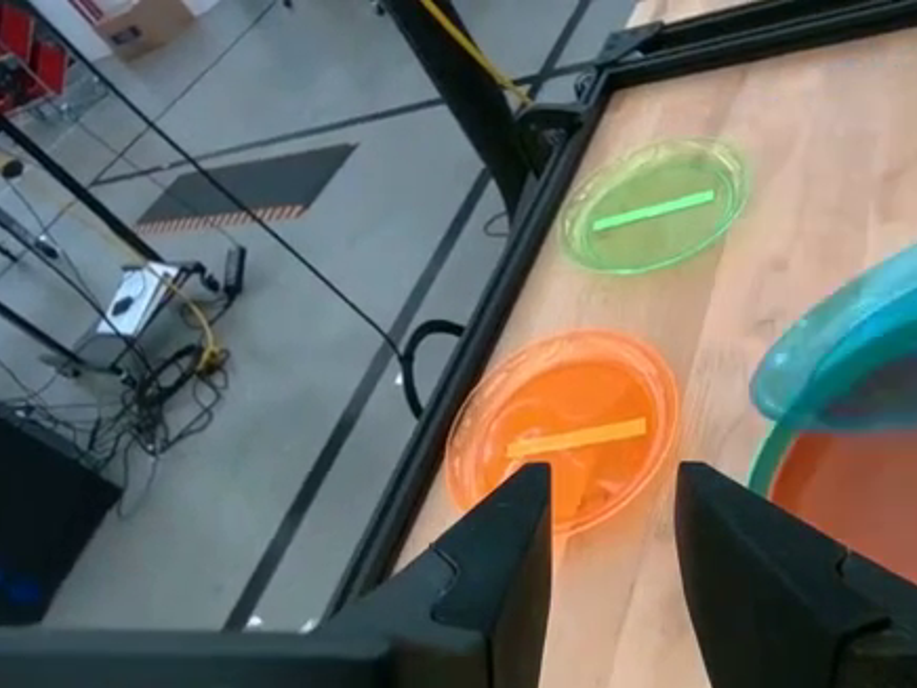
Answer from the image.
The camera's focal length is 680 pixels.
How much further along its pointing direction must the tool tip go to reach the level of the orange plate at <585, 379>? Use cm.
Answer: 34.0
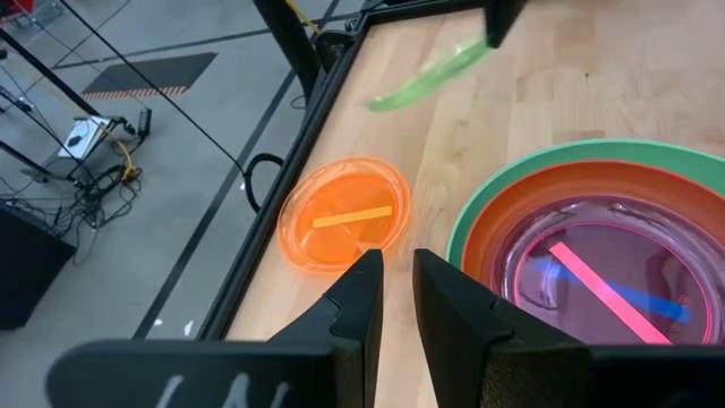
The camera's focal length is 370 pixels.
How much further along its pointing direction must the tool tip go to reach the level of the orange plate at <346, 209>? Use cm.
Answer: 30.6
